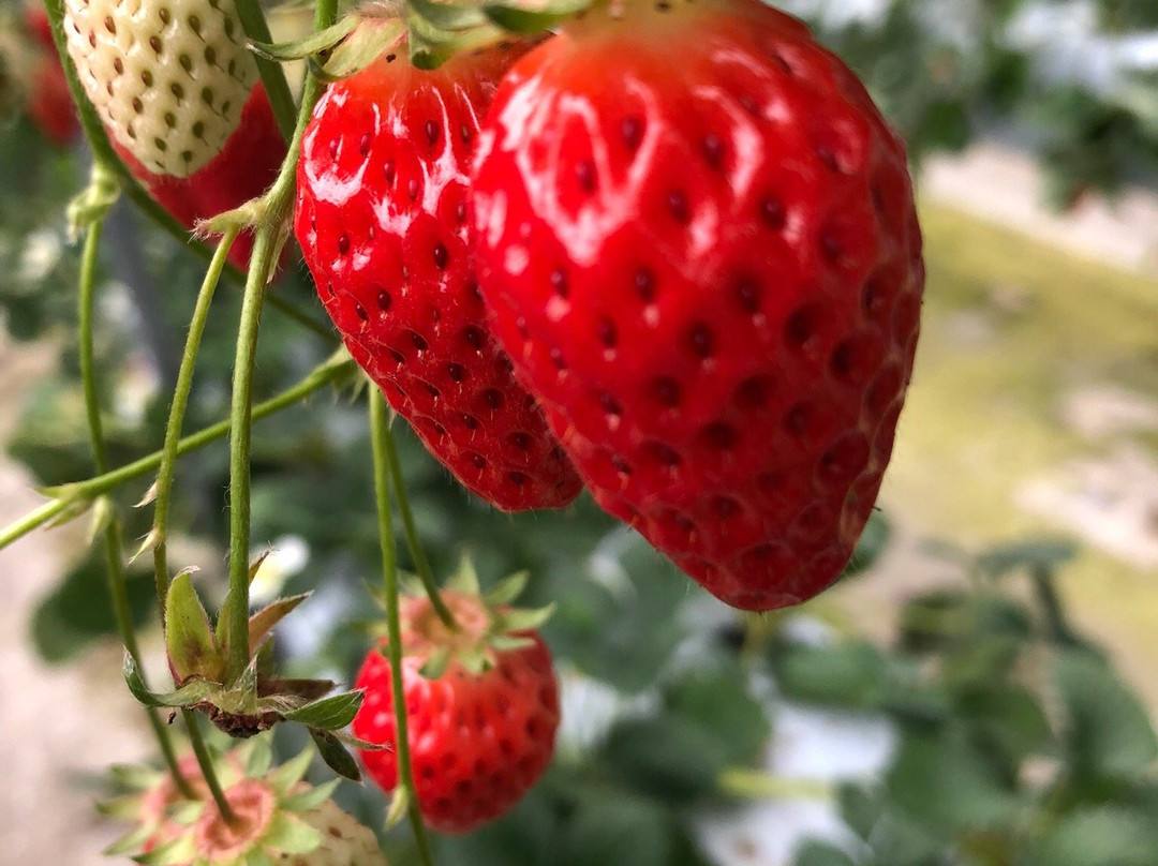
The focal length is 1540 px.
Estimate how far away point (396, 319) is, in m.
0.147
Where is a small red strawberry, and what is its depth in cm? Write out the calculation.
Position in the image: (422, 268)
Edges: (364, 70), (500, 507)
Apparent span = sqrt((500 - 364)^2 + (507 - 70)^2) = 458 px
Actual span: about 4.3 cm
Depth = focal length * actual span / apparent span = 1540 * 4.3 / 458 = 14.5 cm
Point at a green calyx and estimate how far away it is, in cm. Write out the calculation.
Position in the image: (252, 682)
Edges: (164, 629), (371, 747)
Apparent span = sqrt((371 - 164)^2 + (747 - 629)^2) = 238 px
Actual span: about 2.3 cm
Depth = focal length * actual span / apparent span = 1540 * 2.3 / 238 = 14.9 cm
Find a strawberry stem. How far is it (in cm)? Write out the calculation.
Position in the image: (102, 466)
Edges: (98, 161), (181, 791)
Apparent span = sqrt((181 - 98)^2 + (791 - 161)^2) = 635 px
Actual span: about 7.5 cm
Depth = focal length * actual span / apparent span = 1540 * 7.5 / 635 = 18.2 cm
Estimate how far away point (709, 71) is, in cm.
13.0
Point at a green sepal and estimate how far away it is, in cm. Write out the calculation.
Position in the image: (190, 633)
Edges: (175, 577), (203, 678)
Apparent span = sqrt((203 - 175)^2 + (678 - 577)^2) = 105 px
Actual span: about 1.0 cm
Depth = focal length * actual span / apparent span = 1540 * 1.0 / 105 = 14.7 cm
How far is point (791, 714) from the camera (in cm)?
44.8
